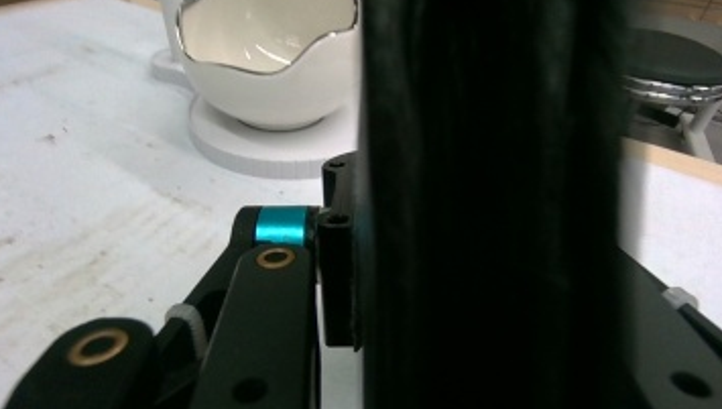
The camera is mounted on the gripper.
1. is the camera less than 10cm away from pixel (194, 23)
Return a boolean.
false
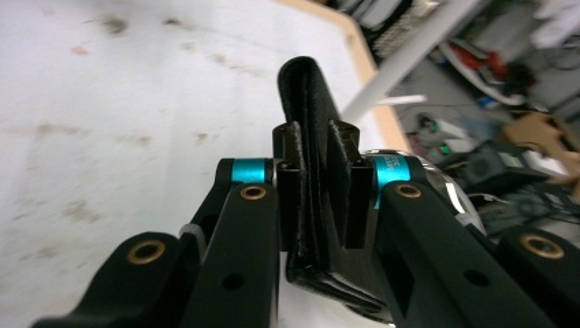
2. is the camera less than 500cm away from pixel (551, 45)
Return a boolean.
true
